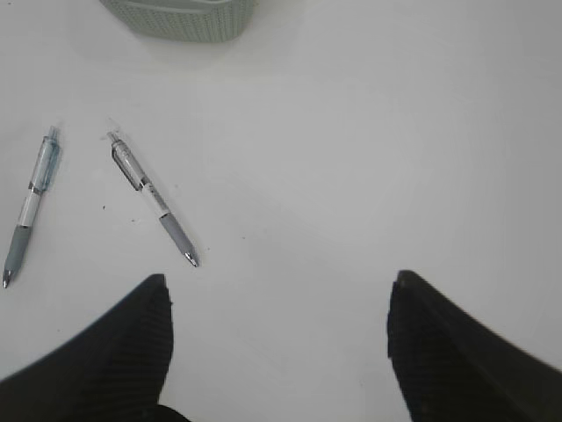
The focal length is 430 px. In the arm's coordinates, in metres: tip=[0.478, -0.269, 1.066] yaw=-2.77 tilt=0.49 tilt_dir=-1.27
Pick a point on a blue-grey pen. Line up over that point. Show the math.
Blue-grey pen: pixel (46, 163)
Where the gripper would land: (262, 240)
Error right in the image ≈ -0.199 m
Error up in the image ≈ 0.074 m
Image right, in the arm's axes = (cos(yaw), sin(yaw)) = (cos(-2.77), sin(-2.77)) = (-0.932, -0.363)
Image up, in the arm's axes = (-sin(yaw), cos(yaw)) = (0.363, -0.932)
Move = error right · image right + error up · image up = -0.199 · (-0.932, -0.363) + 0.074 · (0.363, -0.932) = (0.212, 0.003) m
Target = tip + move = (0.478, -0.269) + (0.212, 0.003) = (0.690, -0.266) m
Distance to move = √(0.212² + 0.003²) = 0.212 m
Lined up already (within 0.02 m)? 0.212 ≥ 0.02, so no
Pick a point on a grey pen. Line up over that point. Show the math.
Grey pen: pixel (121, 154)
Where the gripper would land: (262, 240)
Error right in the image ≈ -0.129 m
Error up in the image ≈ 0.081 m
Image right, in the arm's axes = (cos(yaw), sin(yaw)) = (cos(-2.77), sin(-2.77)) = (-0.932, -0.363)
Image up, in the arm's axes = (-sin(yaw), cos(yaw)) = (0.363, -0.932)
Move = error right · image right + error up · image up = -0.129 · (-0.932, -0.363) + 0.081 · (0.363, -0.932) = (0.150, -0.029) m
Target = tip + move = (0.478, -0.269) + (0.150, -0.029) = (0.628, -0.298) m
Distance to move = √(0.150² + (-0.029)²) = 0.153 m
Lined up already (within 0.02 m)? 0.153 ≥ 0.02, so no
